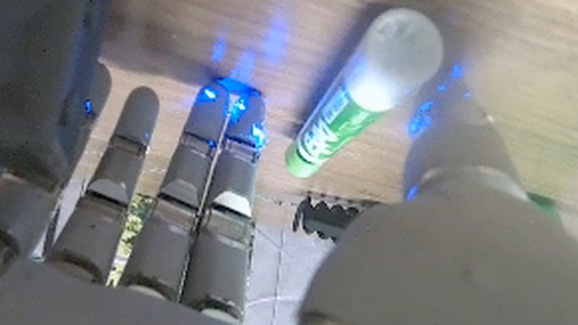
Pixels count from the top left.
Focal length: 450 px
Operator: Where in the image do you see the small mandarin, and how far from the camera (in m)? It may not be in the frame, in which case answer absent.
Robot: absent
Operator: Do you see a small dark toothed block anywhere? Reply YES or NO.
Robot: YES.
